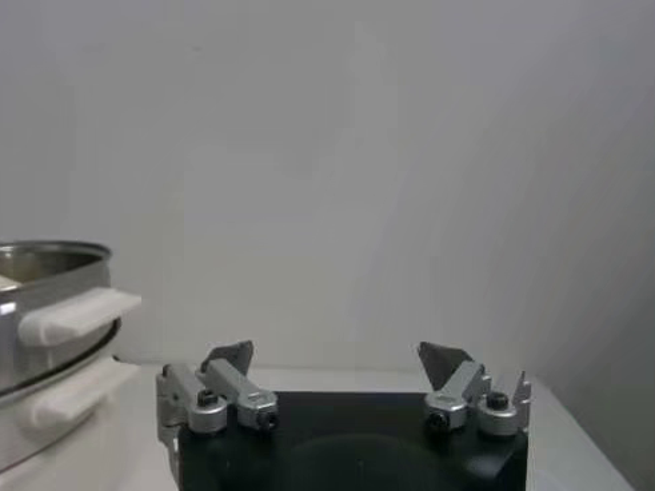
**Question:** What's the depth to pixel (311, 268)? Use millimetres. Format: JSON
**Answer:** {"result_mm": 633}

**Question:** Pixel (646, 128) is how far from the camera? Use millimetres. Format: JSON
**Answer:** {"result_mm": 554}

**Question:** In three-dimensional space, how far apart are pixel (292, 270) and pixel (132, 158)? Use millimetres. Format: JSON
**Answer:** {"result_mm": 289}

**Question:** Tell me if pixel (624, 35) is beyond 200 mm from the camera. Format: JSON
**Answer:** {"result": true}

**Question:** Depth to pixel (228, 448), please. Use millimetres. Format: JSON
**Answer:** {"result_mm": 132}

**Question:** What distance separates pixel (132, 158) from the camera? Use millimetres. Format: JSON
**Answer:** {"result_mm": 638}

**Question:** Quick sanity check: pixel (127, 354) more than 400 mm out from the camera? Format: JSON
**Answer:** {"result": true}

